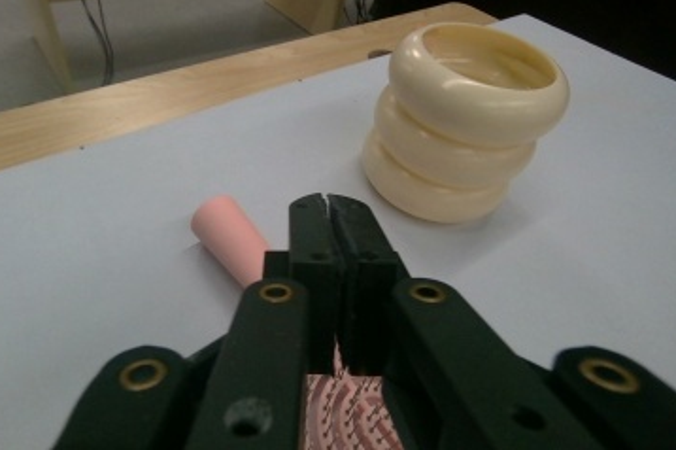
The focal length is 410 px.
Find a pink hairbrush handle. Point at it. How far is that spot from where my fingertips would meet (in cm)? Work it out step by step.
Where the fingertips would meet: at (320, 246), depth ≈ 11.2 cm
Pink hairbrush handle: at (225, 231), depth ≈ 22.0 cm
Ahead = object depth - fingertip depth = 22.0 - 11.2 = 10.8 cm
Right of the fingertips ≈ -4.1 cm
Down from the fingertips ≈ -0.2 cm
Total distance = √(ahead² + right² + down²) = √(10.8² + (-4.1)² + (-0.2)²) = 11.6 cm
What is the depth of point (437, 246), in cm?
26.4
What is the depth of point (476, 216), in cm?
26.6
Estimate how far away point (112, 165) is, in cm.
28.4
